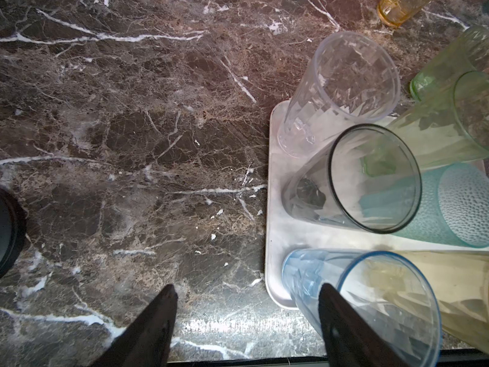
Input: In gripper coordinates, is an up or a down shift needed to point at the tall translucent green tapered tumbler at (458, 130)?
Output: You'd move up.
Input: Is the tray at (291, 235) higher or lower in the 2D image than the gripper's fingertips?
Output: The tray at (291, 235) is higher in the 2D image.
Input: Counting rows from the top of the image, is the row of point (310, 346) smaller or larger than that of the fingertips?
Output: The row number is larger for point (310, 346).
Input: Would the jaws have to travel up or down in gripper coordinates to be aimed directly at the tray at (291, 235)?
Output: You'd move down.
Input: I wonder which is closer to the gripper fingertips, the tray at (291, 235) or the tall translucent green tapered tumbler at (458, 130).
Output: The tray is nearer.
